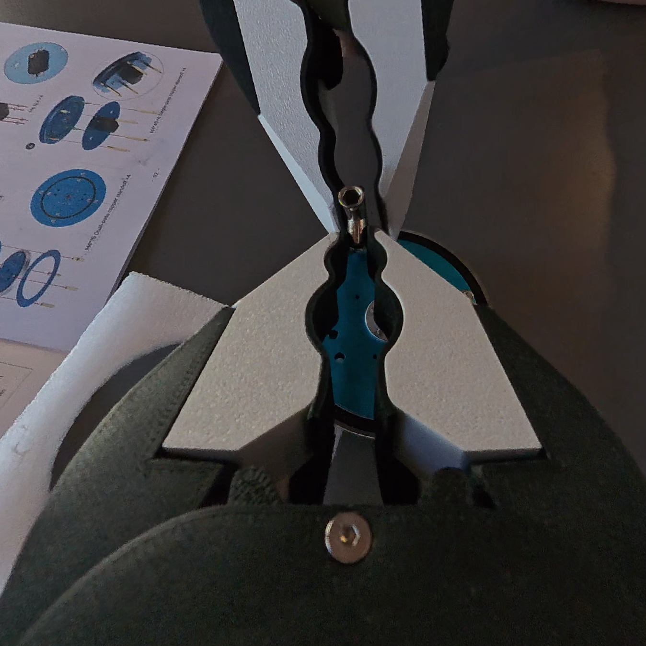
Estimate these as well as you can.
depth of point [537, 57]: 234 mm.
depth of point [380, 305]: 105 mm.
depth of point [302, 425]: 74 mm.
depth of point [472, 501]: 64 mm.
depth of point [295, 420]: 73 mm.
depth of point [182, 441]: 72 mm.
